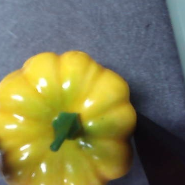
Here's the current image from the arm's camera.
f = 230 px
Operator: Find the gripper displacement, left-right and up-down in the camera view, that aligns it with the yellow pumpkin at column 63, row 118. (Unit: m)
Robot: Just 0.000 m to the left and 0.018 m up.
